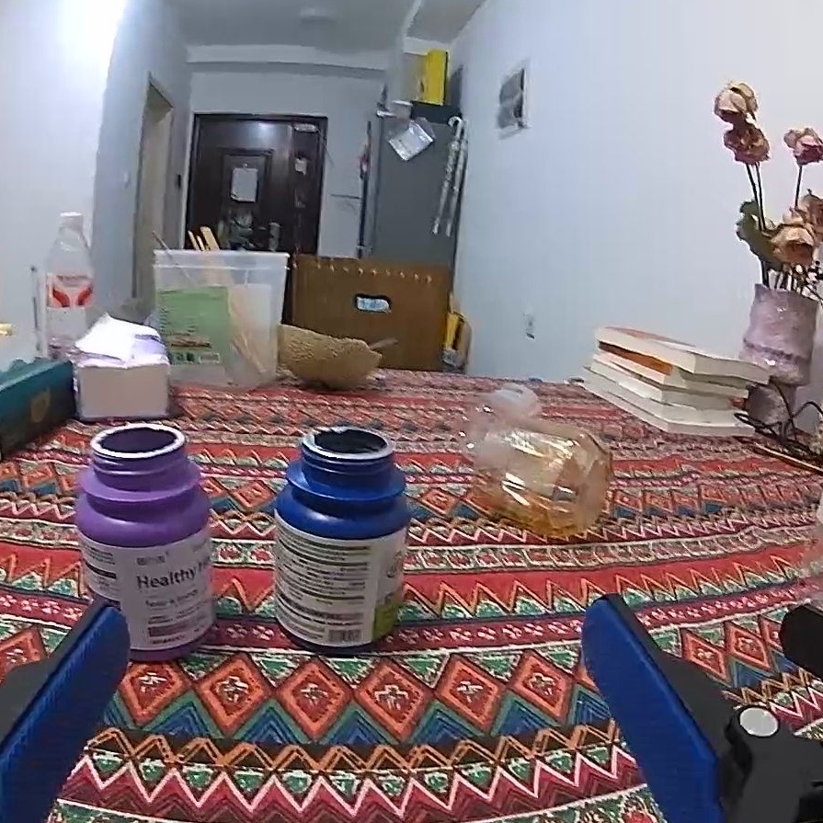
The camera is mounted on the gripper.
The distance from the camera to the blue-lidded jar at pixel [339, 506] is 24.0 cm.
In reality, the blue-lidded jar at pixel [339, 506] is 5.8 cm wide.
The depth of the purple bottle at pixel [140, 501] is 21.4 cm.
